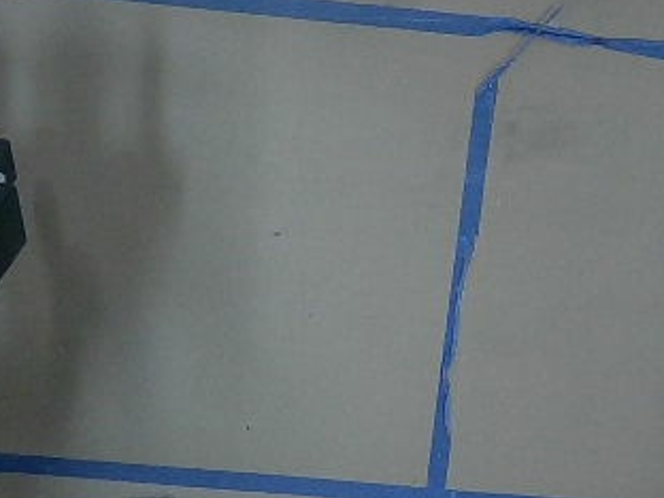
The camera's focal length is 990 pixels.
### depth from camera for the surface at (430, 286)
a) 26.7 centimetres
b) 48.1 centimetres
b

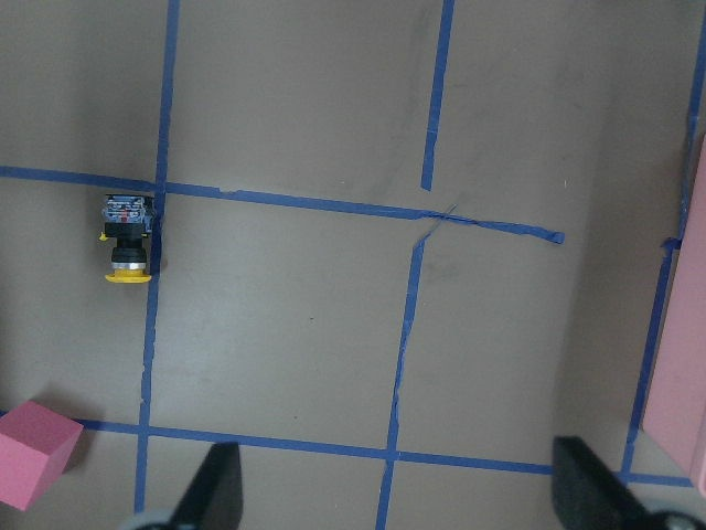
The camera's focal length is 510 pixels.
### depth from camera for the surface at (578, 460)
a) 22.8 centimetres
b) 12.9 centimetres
b

